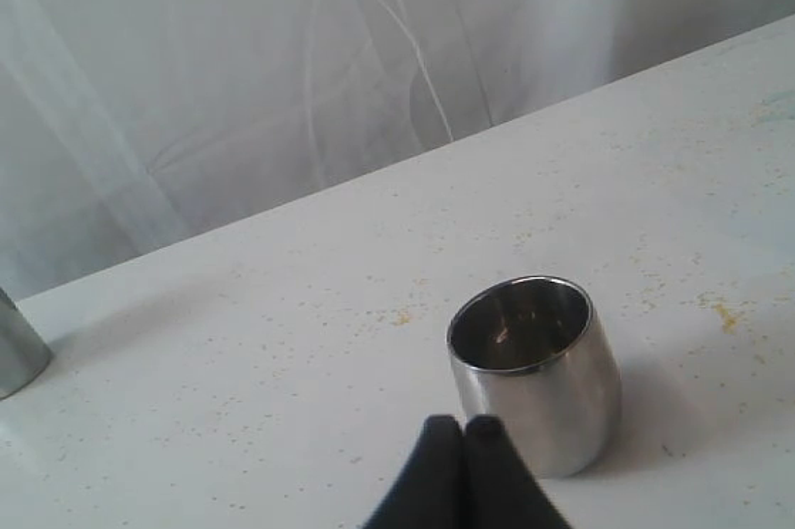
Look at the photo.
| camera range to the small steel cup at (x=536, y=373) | 28.7 cm |
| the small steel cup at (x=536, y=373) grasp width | 7.3 cm |
